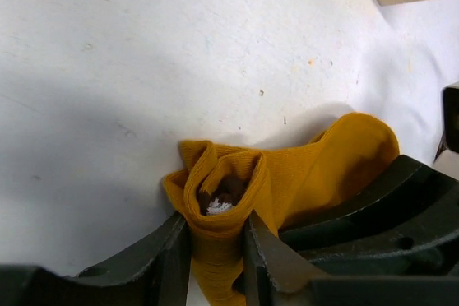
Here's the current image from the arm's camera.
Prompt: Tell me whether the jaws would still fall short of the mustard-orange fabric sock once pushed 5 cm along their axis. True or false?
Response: false

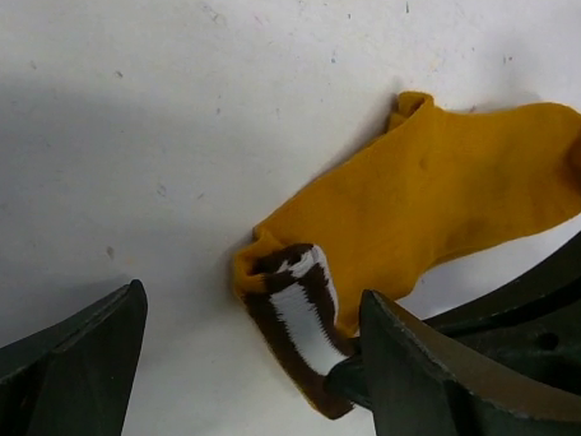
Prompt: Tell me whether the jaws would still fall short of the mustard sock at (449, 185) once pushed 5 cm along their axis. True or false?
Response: true

